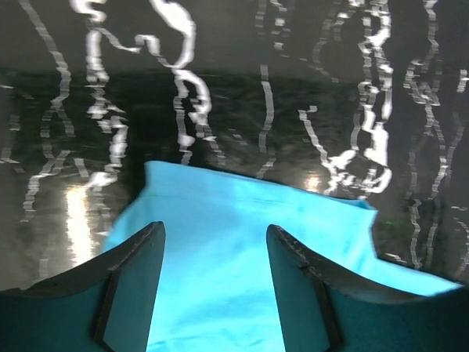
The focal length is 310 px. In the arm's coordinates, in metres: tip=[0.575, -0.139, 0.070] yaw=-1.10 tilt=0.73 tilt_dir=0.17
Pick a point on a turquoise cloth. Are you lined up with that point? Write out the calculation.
Turquoise cloth: at (215, 325)
Going straight down, the gripper lands at: (204, 216)
Offset right in the picture ≈ 0.008 m
Offset up in the picture ≈ -0.074 m
Picture right, in the arm's axes = (cos(yaw), sin(yaw)) = (cos(-1.10), sin(-1.10)) = (0.454, -0.891)
Picture up, in the arm's axes = (-sin(yaw), cos(yaw)) = (0.891, 0.454)
Move = offset right × picture right + offset up × picture up = 0.008 × (0.454, -0.891) + (-0.074) × (0.891, 0.454) = (-0.062, -0.041) m
New position = tip + move = (0.575, -0.139) + (-0.062, -0.041) = (0.513, -0.180) m
Distance to move = √((-0.062)² + (-0.041)²) = 0.074 m
Lined up (within 0.02 m)? 0.074 ≥ 0.02, so no
